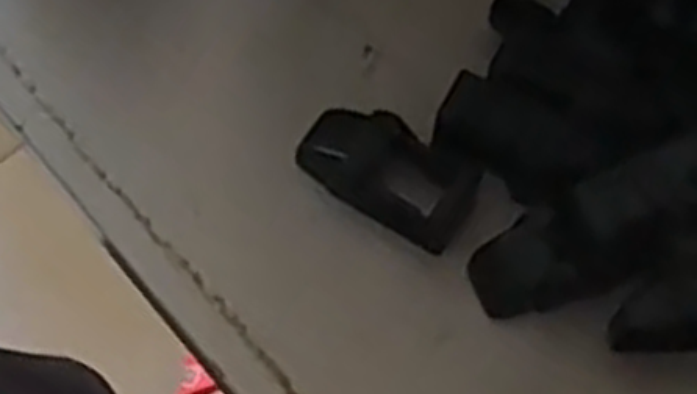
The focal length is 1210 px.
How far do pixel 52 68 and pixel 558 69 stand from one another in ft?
0.482

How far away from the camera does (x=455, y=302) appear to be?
0.325m

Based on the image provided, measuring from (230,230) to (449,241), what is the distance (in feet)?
0.196

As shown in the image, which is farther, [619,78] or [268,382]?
[619,78]

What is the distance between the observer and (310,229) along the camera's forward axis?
1.083 ft

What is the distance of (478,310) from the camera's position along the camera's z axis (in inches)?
12.77

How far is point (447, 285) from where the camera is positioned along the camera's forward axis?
0.327 meters

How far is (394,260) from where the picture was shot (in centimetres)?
32.8

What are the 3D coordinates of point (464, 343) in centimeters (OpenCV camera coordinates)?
(3.0, 3.8, 32.0)

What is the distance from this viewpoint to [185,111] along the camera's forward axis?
345mm

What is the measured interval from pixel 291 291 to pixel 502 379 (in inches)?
2.33

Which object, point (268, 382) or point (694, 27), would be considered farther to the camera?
point (694, 27)

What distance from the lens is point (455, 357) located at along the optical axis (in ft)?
1.045

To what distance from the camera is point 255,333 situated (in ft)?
1.050

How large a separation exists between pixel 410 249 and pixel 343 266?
0.019 meters

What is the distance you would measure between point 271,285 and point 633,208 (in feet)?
0.313

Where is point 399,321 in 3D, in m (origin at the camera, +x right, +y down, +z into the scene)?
(0.013, 0.033, 0.321)

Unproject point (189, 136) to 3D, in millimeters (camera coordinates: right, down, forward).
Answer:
(-45, -17, 342)

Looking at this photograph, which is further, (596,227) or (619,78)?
(619,78)

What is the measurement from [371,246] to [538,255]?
44mm

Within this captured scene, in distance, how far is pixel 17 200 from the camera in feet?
3.062
